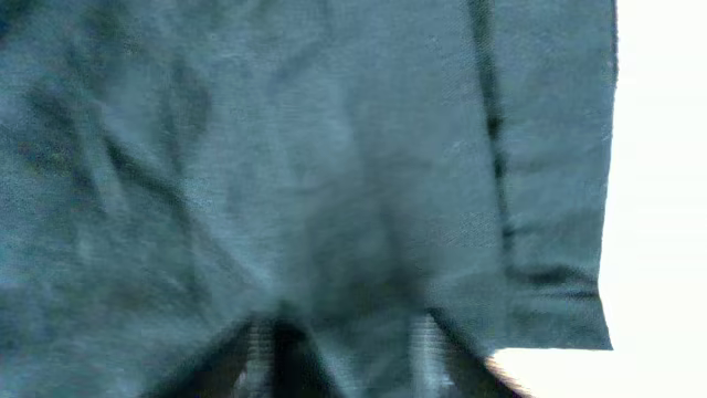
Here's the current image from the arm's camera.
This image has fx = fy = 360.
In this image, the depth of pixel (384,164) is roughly 10.8 centimetres.
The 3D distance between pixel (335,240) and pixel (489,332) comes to 5.8 centimetres.
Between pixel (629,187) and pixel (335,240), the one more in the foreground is pixel (629,187).
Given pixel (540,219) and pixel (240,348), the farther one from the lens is pixel (540,219).
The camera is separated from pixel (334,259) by 11.9 centimetres.
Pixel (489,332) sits 11.6 centimetres from the camera.
